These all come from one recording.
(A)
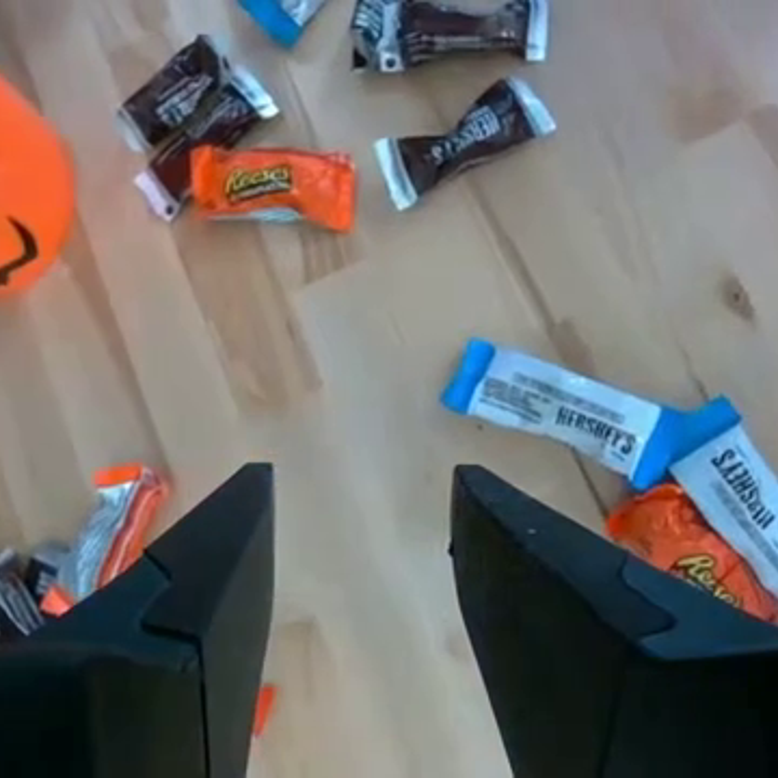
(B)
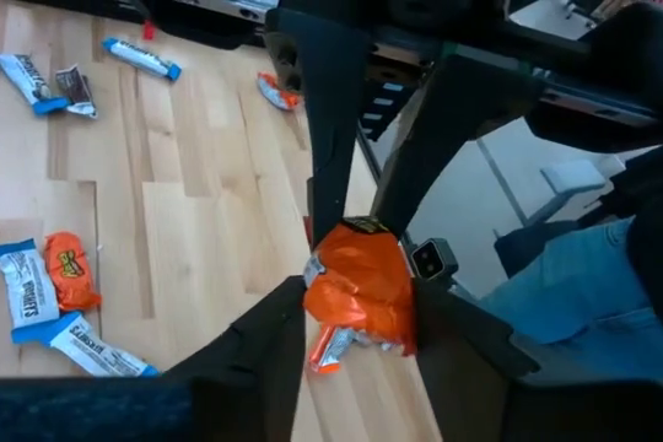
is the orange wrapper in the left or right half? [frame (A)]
left
